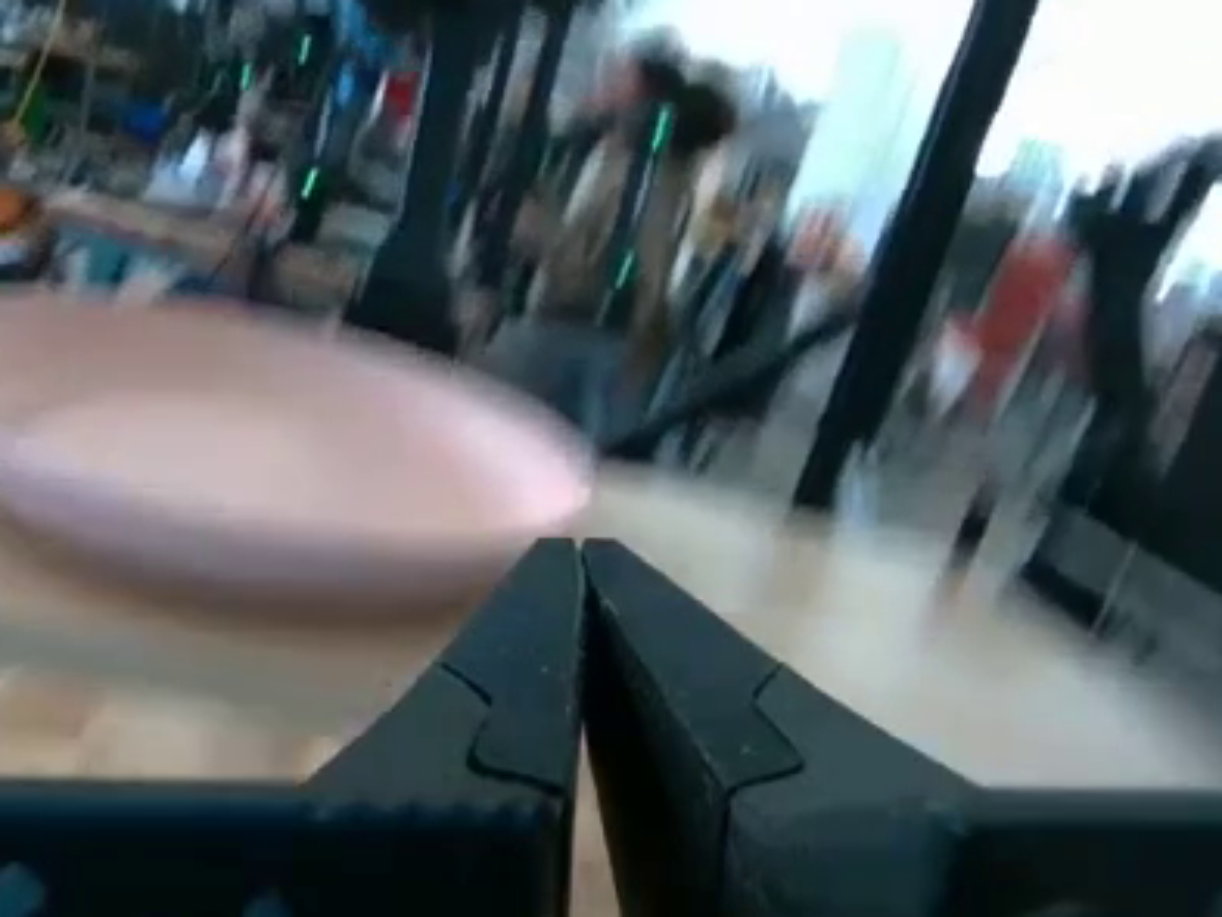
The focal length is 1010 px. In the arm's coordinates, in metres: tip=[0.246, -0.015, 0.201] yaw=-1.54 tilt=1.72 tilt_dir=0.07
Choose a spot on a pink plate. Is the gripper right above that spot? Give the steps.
Pink plate: at (212, 464)
Where the gripper would land: below the image
Gap right in the image ~ -0.084 m
Gap up in the image ~ 0.191 m
Image right, in the arm's axes = (cos(yaw), sin(yaw)) = (cos(-1.54), sin(-1.54)) = (0.031, -1.000)
Image up, in the arm's axes = (-sin(yaw), cos(yaw)) = (1.000, 0.031)
Move = gap right * image right + gap up * image up = -0.084 * (0.031, -1.000) + 0.191 * (1.000, 0.031) = (0.188, 0.090) m
Target = tip + move = (0.246, -0.015) + (0.188, 0.090) = (0.434, 0.075) m
Length of the move = sqrt(0.188**2 + 0.090**2) = 0.208 m
Lined up (within 0.02 m)? 0.208 >= 0.02, so no
